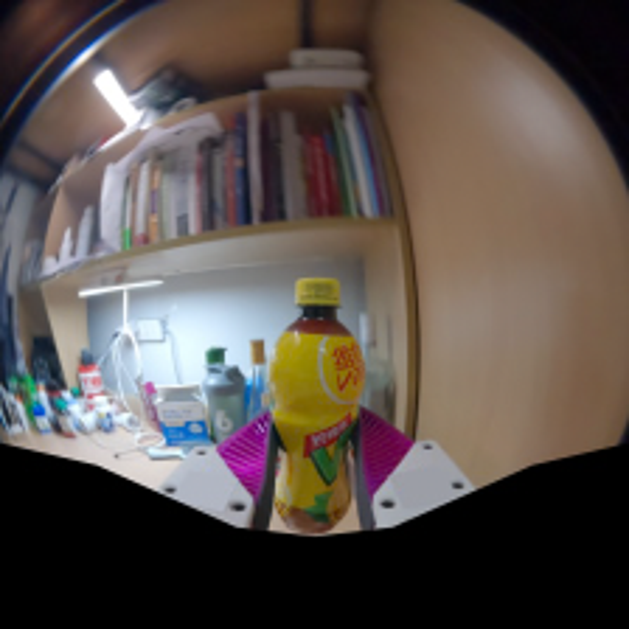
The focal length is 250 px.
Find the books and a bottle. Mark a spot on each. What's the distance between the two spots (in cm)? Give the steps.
Books: pixel (268, 175), depth ≈ 38.9 cm
Bottle: pixel (315, 422), depth ≈ 10.1 cm
Difference in the image plane ≈ 31.0 cm
Depth difference = 38.9 - 10.1 = 28.8 cm
Straight-line distance = sqrt(difference in the image plane^2 + depth difference^2) = sqrt(31.0^2 + 28.8^2) = 42.3 cm
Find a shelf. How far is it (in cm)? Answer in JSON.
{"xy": [226, 248], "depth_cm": 43.5}
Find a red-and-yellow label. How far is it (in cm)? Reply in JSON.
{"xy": [321, 369], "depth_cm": 9.9}
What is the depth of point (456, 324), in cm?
27.1
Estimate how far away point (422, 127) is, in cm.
24.9
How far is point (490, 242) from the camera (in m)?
0.189
